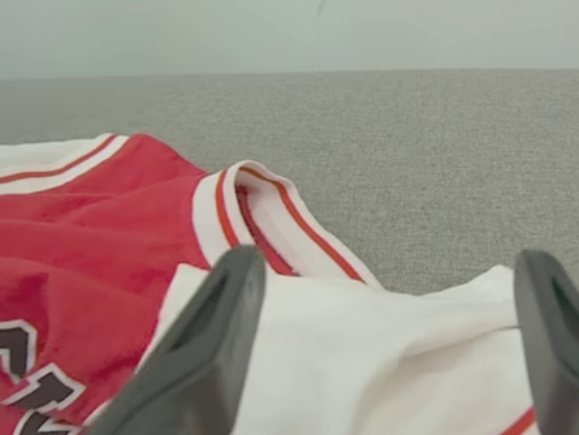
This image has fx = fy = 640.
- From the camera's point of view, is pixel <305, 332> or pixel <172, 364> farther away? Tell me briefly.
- Farther: pixel <305, 332>
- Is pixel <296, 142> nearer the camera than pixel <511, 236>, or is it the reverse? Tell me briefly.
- Pixel <511, 236>, by the look of it.
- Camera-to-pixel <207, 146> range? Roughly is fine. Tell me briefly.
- About 0.33 m from the camera.
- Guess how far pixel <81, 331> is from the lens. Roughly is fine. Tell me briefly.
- Around 0.18 m.
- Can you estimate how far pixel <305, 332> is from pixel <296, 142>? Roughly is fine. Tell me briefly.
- I'd say 0.17 m.
